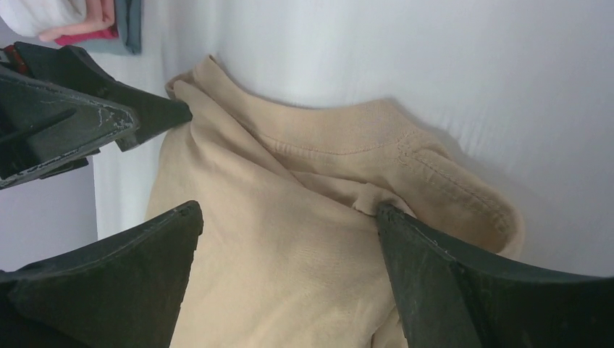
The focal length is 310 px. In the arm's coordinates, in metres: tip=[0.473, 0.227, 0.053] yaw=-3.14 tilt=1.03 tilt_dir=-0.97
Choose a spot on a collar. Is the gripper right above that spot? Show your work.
Collar: pixel (347, 137)
Where the gripper would land: (319, 203)
Offset right in the image ≈ 0.012 m
Offset up in the image ≈ 0.035 m
Image right, in the arm's axes = (cos(yaw), sin(yaw)) = (cos(-3.14), sin(-3.14)) = (-1.000, -0.002)
Image up, in the arm's axes = (-sin(yaw), cos(yaw)) = (0.002, -1.000)
Move = offset right × image right + offset up × image up = 0.012 × (-1.000, -0.002) + 0.035 × (0.002, -1.000) = (-0.012, -0.035) m
Target = tip + move = (0.473, 0.227) + (-0.012, -0.035) = (0.461, 0.192) m
Distance to move = √((-0.012)² + (-0.035)²) = 0.037 m
Lined up (within 0.02 m)? 0.037 ≥ 0.02, so no
